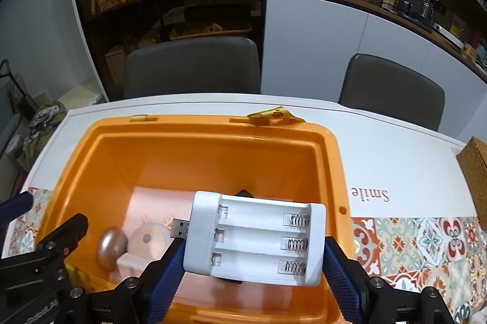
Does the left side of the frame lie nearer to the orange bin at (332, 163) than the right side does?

no

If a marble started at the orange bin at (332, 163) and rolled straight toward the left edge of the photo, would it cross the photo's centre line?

yes

